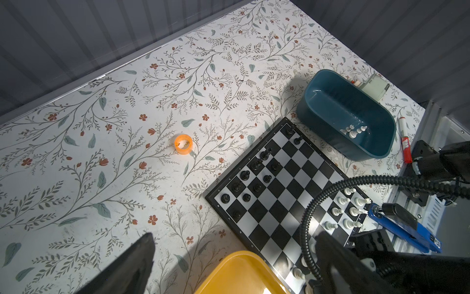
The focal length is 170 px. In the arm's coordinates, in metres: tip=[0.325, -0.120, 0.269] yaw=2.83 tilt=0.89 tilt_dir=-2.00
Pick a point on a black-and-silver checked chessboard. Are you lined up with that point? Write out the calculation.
Black-and-silver checked chessboard: at (266, 224)
Going straight down, the gripper lands at: (215, 230)
Gap right in the picture ≈ 0.101 m
Gap up in the picture ≈ 0.009 m
Picture right, in the arm's axes = (cos(yaw), sin(yaw)) = (cos(2.83), sin(2.83)) = (-0.952, 0.307)
Picture up, in the arm's axes = (-sin(yaw), cos(yaw)) = (-0.307, -0.952)
Move = gap right * picture right + gap up * picture up = 0.101 * (-0.952, 0.307) + 0.009 * (-0.307, -0.952) = (-0.099, 0.022) m
Goal = tip + move = (0.325, -0.120) + (-0.099, 0.022) = (0.226, -0.098) m
Distance to move = sqrt((-0.099)^2 + 0.022^2) = 0.101 m
Lined up (within 0.02 m)? 0.101 >= 0.02, so no
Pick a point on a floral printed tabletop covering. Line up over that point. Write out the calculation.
Floral printed tabletop covering: at (98, 183)
Going straight down, the gripper lands at: (215, 230)
Gap right in the picture ≈ -0.230 m
Gap up in the picture ≈ 0.080 m
Picture right, in the arm's axes = (cos(yaw), sin(yaw)) = (cos(2.83), sin(2.83)) = (-0.952, 0.307)
Picture up, in the arm's axes = (-sin(yaw), cos(yaw)) = (-0.307, -0.952)
Move = gap right * picture right + gap up * picture up = -0.230 * (-0.952, 0.307) + 0.080 * (-0.307, -0.952) = (0.194, -0.147) m
Goal = tip + move = (0.325, -0.120) + (0.194, -0.147) = (0.519, -0.267) m
Distance to move = sqrt(0.194^2 + (-0.147)^2) = 0.243 m
Lined up to begin with (within 0.02 m)? 0.243 >= 0.02, so no
